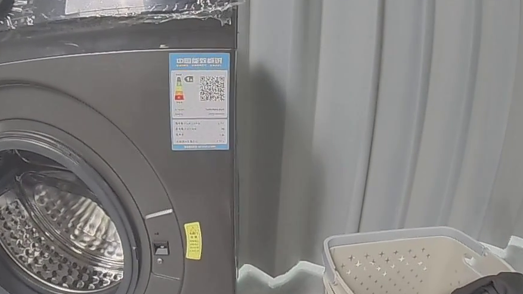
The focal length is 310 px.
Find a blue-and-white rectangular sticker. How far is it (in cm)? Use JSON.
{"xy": [198, 77], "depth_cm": 33.0}
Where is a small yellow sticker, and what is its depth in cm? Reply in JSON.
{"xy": [194, 236], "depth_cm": 39.1}
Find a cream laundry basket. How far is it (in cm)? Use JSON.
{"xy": [401, 265], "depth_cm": 72.4}
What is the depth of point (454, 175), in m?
1.016
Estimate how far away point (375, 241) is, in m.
0.696
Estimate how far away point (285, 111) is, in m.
0.871
